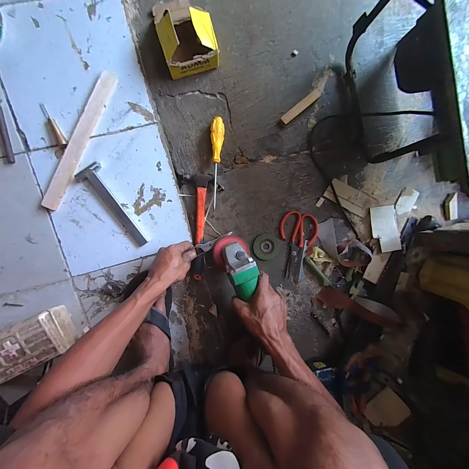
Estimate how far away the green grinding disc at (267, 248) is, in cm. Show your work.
Edge pixels: (265, 233), (265, 260)
True size across the line of sight ~ 7.2 cm
Size in pixels = 260 - 233 = 27 px
Focal length ~ 210 px
Distance from the camera = focal length * true size / size in pixels = 210 * 7.2 / 27 = 56.0 cm
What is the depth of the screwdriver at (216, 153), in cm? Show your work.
Edge pixels: (215, 117), (214, 210)
True size across the line of sight ~ 22.8 cm
Size in pixels = sqrt((215 - 214)**2 + (210 - 117)**2) = 93 px
Distance from the camera = focal length * true size / size in pixels = 210 * 22.8 / 93 = 51.5 cm
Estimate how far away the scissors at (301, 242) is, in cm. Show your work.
Edge pixels: (306, 213), (284, 278)
True size across the line of sight ~ 17.9 cm
Size in pixels = sqrt((306 - 284)**2 + (278 - 213)**2) = 69 px
Distance from the camera = focal length * true size / size in pixels = 210 * 17.9 / 69 = 54.5 cm
